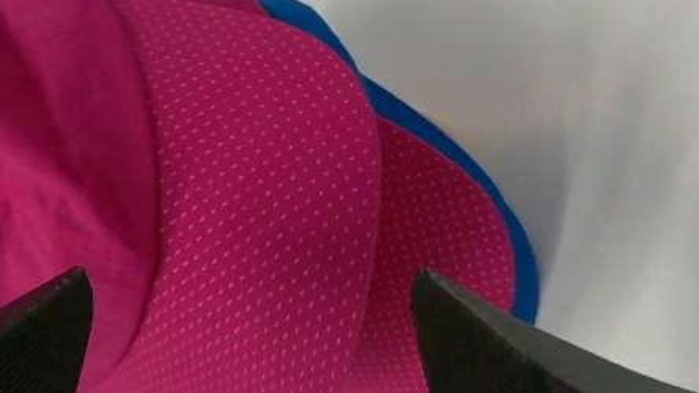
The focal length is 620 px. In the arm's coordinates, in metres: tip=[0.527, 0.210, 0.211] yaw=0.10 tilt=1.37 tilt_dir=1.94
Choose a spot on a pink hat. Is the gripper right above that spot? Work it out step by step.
Pink hat: at (137, 131)
Spot straight below the gripper: (610, 335)
Gap right in the image ≈ -0.053 m
Gap up in the image ≈ 0.058 m
Image right, in the arm's axes = (cos(yaw), sin(yaw)) = (cos(0.10), sin(0.10)) = (0.995, 0.100)
Image up, in the arm's axes = (-sin(yaw), cos(yaw)) = (-0.100, 0.995)
Move = gap right × image right + gap up × image up = -0.053 × (0.995, 0.100) + 0.058 × (-0.100, 0.995) = (-0.059, 0.052) m
New position = tip + move = (0.527, 0.210) + (-0.059, 0.052) = (0.468, 0.262) m
Length of the move = √((-0.059)² + 0.052²) = 0.079 m
Lined up (within 0.02 m)? 0.079 ≥ 0.02, so no
